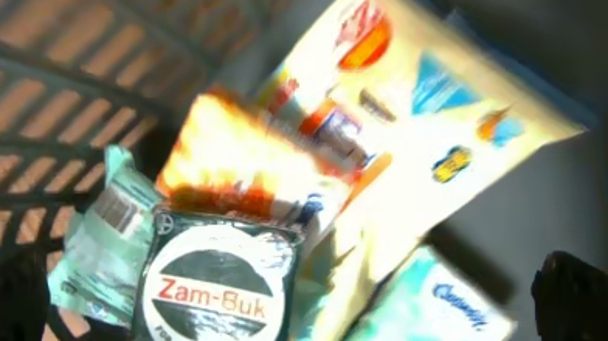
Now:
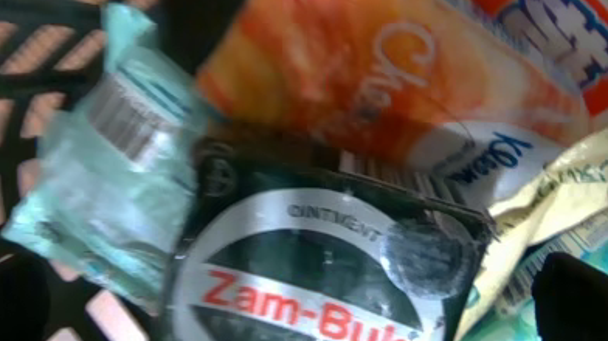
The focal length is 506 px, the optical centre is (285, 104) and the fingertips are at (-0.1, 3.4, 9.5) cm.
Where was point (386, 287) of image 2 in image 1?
[254, 276]
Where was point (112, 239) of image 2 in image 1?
[108, 283]
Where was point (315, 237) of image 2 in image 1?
[216, 253]
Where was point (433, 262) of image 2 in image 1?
[275, 258]
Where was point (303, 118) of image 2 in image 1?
[211, 195]
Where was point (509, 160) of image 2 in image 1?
[319, 206]
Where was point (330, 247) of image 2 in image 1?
[224, 257]
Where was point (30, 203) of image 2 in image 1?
[57, 270]
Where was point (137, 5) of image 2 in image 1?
[123, 145]
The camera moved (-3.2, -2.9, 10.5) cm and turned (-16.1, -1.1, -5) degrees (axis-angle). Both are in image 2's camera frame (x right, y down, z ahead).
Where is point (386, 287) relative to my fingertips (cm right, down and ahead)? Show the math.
In image 1: (254, 276)
Lens distortion: small
Without the rotation = (254, 276) rotated by (16.1, 1.1, 5) degrees = (257, 125)
Shift in y = 125 - 287 = -162 px
Pixels from centre = 125 - 104 = 21 px
Depth = (focal length * move down - pixels from centre * move ahead) / shift = (506 * (-2.9) - 21 * 10.5) / (-162) = (-1467.4 - 220.5) / (-162) = -1687.9 / (-162) = 10.4 cm
Right of the camera = (x - centre x) * depth / focal length = (386 - 285) * 10.4 / 506 = 2.1 cm
Down from the camera = (y - centre y) * depth / focal length = (287 - 104) * 10.4 / 506 = 3.8 cm
From the fingertips = (right, down, depth) - fingertips = (2.1, 3.8, 10.4) - (-0.1, 3.4, 9.5) = (2.2, 0.4, 0.9) cm
Between the fingers? maybe
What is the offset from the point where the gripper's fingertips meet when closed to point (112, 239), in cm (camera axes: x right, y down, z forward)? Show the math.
In image 1: (108, 283)
Lens distortion: small
Without the rotation = (108, 283) rotated by (16.1, 1.1, 5) degrees = (120, 119)
Shift in y = 119 - 239 = -120 px
Pixels from centre = 119 - 104 = 15 px
Depth = (focal length * move down - pixels from centre * move ahead) / shift = (506 * (-2.9) - 15 * 10.5) / (-120) = (-1467.4 - 157.5) / (-120) = -1624.9 / (-120) = 13.5 cm
Right of the camera = (x - centre x) * depth / focal length = (112 - 285) * 13.5 / 506 = -4.6 cm
Down from the camera = (y - centre y) * depth / focal length = (239 - 104) * 13.5 / 506 = 3.6 cm
From the fingertips = (right, down, depth) - fingertips = (-4.6, 3.6, 13.5) - (-0.1, 3.4, 9.5) = (-4.5, 0.2, 4.0) cm
Between the fingers? no
